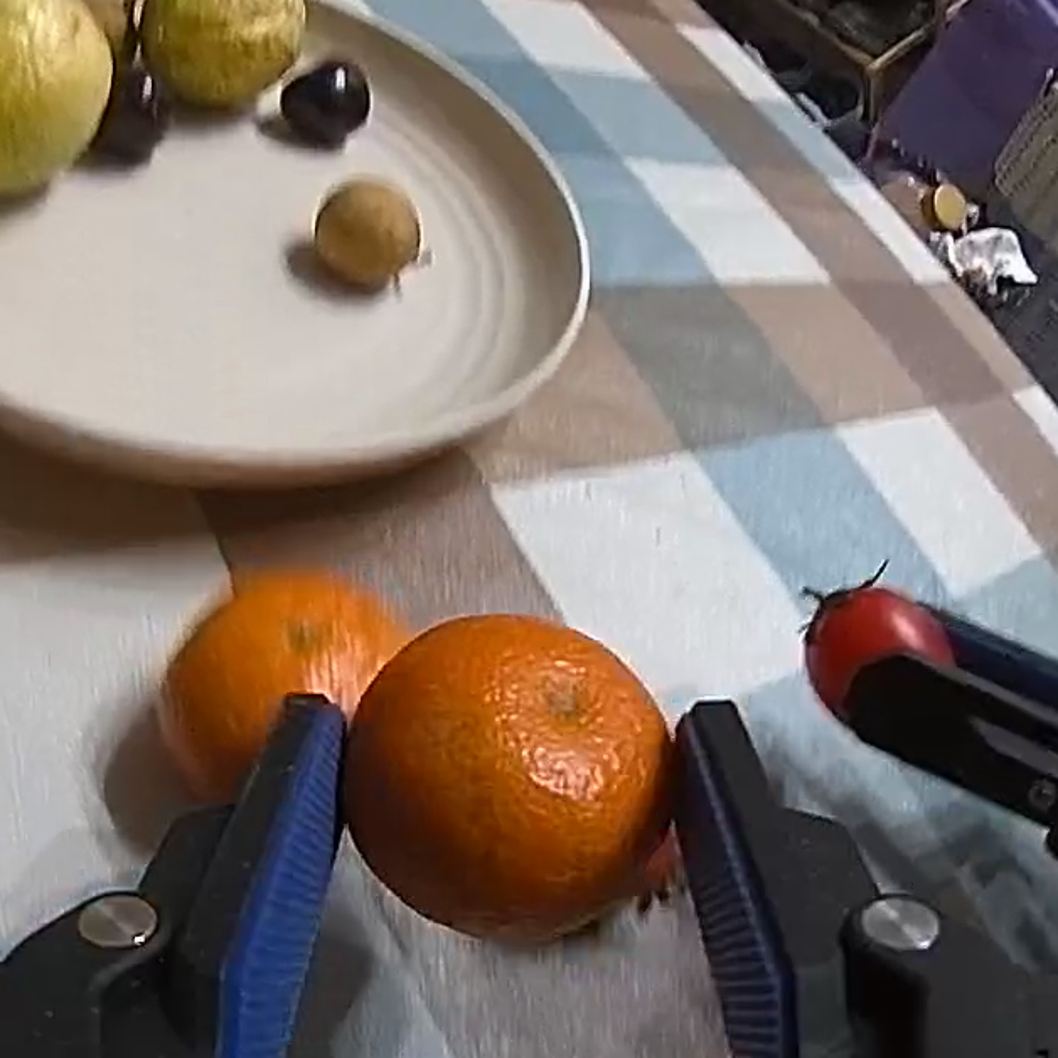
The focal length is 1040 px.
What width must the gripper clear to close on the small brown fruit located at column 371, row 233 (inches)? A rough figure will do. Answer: Roughly 1 in.
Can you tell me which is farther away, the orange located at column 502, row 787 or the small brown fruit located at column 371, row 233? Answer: Looks like the small brown fruit.
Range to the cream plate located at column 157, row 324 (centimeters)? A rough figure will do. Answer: It's roughly 22 cm from the lens.
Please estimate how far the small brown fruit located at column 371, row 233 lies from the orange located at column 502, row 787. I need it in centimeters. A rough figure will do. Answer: Approximately 16 cm.
